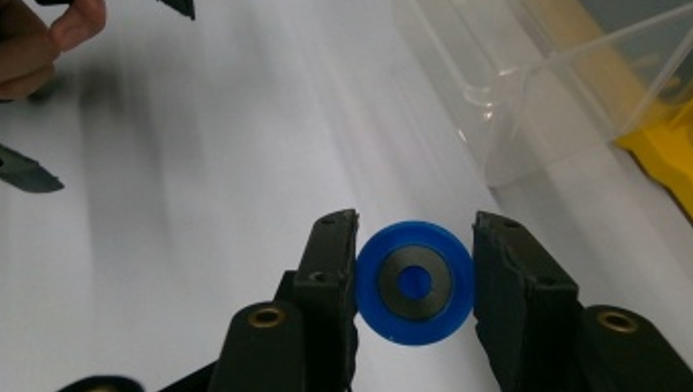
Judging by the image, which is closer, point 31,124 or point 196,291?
point 196,291

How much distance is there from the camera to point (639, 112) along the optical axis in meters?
0.183

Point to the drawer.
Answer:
[551,61]

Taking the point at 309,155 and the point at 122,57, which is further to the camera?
the point at 122,57

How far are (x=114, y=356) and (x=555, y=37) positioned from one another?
28.2 cm

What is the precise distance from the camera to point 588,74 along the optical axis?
0.489 feet

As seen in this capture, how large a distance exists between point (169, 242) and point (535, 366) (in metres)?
0.203

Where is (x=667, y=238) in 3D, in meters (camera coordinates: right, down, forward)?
(0.154, 0.020, 0.201)

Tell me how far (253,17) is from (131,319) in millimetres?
200

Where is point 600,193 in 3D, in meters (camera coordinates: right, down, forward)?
(0.128, -0.001, 0.215)

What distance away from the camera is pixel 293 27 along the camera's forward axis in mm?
290

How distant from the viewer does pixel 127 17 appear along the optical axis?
1.019ft

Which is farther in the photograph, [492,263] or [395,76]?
[395,76]

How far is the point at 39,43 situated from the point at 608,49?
240 millimetres

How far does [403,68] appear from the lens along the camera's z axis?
0.265 metres

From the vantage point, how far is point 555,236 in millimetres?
208

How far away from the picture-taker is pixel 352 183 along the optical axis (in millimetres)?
234

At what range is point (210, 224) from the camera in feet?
0.767

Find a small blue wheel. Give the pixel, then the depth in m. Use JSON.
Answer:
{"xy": [413, 283], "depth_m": 0.084}
